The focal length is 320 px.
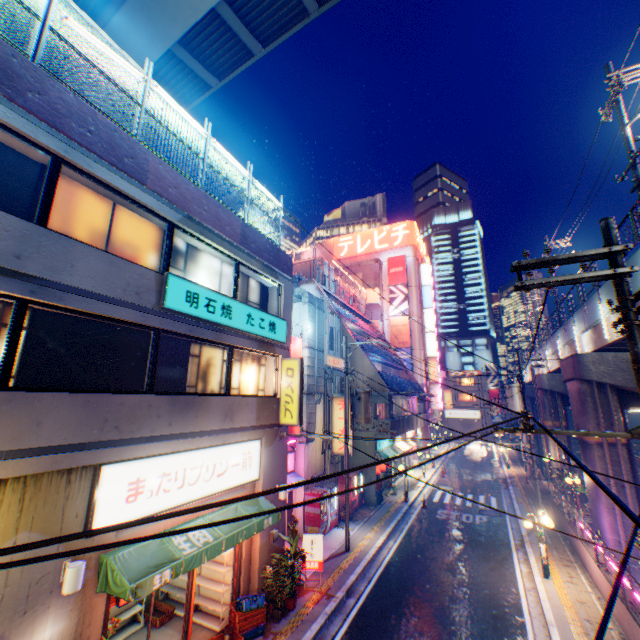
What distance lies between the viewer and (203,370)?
991cm

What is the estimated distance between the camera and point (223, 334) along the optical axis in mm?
9977

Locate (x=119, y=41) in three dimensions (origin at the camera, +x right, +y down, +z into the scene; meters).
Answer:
(-9.50, -13.19, 15.16)

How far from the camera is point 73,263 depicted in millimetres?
6391

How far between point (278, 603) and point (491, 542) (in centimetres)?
1169

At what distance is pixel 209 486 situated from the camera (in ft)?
29.6

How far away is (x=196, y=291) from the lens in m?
9.07

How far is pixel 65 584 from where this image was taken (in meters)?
5.73

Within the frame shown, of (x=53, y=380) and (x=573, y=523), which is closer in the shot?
(x=53, y=380)

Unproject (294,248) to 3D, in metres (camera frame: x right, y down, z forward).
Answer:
(-6.20, -17.37, 77.75)

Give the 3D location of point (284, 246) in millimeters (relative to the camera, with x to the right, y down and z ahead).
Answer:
(-8570, -17743, 77250)

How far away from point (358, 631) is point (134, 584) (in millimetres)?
7500

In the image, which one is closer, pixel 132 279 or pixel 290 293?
pixel 132 279

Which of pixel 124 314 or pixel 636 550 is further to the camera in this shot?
pixel 636 550

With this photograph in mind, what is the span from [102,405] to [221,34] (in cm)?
1911

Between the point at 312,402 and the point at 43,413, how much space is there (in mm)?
12956

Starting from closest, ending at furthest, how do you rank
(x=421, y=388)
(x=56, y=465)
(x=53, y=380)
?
(x=56, y=465)
(x=53, y=380)
(x=421, y=388)

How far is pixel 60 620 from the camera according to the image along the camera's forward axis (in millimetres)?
5859

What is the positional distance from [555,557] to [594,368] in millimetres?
9232

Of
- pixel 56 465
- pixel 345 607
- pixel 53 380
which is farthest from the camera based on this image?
pixel 345 607

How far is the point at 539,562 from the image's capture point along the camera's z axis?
13.7 metres

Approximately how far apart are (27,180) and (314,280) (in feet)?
71.6

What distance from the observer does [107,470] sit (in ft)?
21.9
